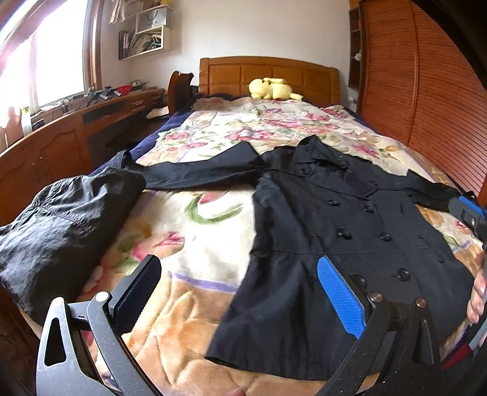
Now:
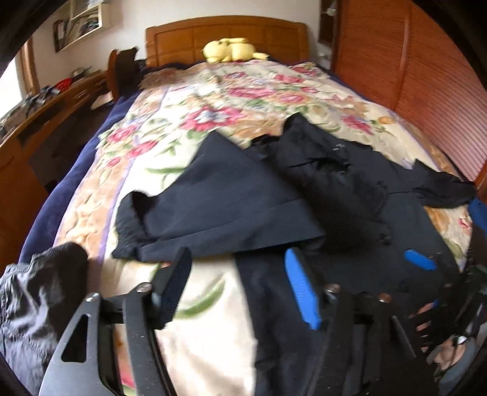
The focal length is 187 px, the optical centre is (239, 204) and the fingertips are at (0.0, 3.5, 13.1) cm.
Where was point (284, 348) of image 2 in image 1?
[276, 248]
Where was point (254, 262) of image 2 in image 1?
[264, 193]
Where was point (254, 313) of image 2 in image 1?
[258, 220]
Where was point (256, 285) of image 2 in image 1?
[263, 203]
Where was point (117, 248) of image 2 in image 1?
[170, 184]
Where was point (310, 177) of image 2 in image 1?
[313, 169]
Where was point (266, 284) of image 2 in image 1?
[270, 203]
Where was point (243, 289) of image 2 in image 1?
[254, 210]
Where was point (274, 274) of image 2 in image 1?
[276, 199]
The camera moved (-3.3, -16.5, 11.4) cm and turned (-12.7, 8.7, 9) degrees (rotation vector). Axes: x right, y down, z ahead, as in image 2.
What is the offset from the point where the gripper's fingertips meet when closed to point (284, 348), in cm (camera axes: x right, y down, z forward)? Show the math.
In image 1: (276, 248)
Lens distortion: too large to triangulate
Depth by eye ~ 15.6 cm
Right of the camera ~ 4.9 cm
Down from the camera ~ 15.7 cm
Offset = (right, down, depth) - fingertips = (4.9, 15.7, 15.6) - (0.0, 3.5, 13.1) = (4.9, 12.2, 2.5) cm
Between the fingers? no
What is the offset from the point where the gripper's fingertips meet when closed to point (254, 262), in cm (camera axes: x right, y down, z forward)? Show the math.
In image 1: (264, 193)
Lens distortion: small
Corrected for the turn = (264, 193) rotated by (12.7, -8.7, -9) degrees = (230, 149)
Disparity in y = 149 - 262 = -113 px
Pixels from centre = 149 - 204 = -55 px
Depth = (focal length * move down - pixels from centre * move ahead) / disparity = (187 * (-16.5) - (-55) * 11.4) / (-113) = (-3085.5 - (-627)) / (-113) = -2458.5 / (-113) = 21.8 cm
Right of the camera = (x - centre x) * depth / focal length = (254 - 239) * 21.8 / 187 = 1.7 cm
Down from the camera = (y - centre y) * depth / focal length = (262 - 204) * 21.8 / 187 = 6.8 cm
Offset = (right, down, depth) - fingertips = (1.7, 6.8, 21.8) - (0.0, 3.5, 13.1) = (1.7, 3.3, 8.7) cm
Between the fingers? no
